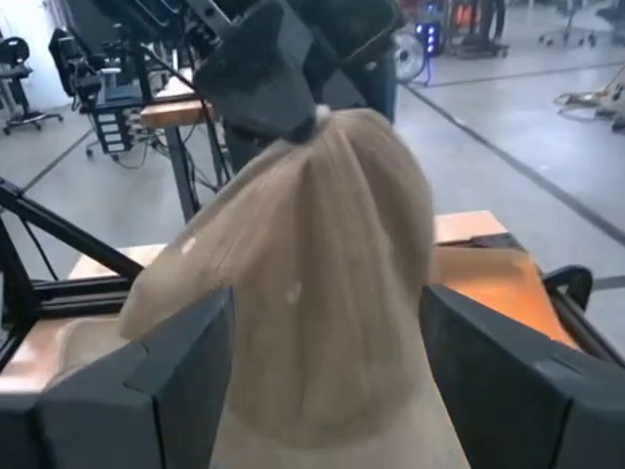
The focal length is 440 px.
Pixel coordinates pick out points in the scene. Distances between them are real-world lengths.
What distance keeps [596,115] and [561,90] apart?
0.74 m

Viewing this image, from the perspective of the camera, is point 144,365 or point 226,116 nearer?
point 144,365

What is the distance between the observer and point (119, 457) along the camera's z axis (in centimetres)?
5.1

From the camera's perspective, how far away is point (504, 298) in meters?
0.59

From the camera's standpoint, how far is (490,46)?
220.06 inches

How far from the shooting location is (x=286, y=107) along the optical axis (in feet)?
0.59

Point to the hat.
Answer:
[321,264]

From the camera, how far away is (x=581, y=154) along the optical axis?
3187 mm

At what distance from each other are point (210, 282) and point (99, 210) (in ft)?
10.19

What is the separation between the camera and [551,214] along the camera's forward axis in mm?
2504

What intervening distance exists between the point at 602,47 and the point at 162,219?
18.764 feet

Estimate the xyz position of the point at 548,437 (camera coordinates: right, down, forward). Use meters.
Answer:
(0.033, 0.029, 0.064)

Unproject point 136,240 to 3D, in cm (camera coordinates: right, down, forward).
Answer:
(-103.7, 3.5, 250.8)

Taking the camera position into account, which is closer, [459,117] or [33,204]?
[33,204]

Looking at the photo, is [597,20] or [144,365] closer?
[144,365]

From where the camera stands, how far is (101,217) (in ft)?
9.15

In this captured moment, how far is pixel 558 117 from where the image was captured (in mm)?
3891

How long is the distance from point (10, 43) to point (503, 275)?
206.54 inches
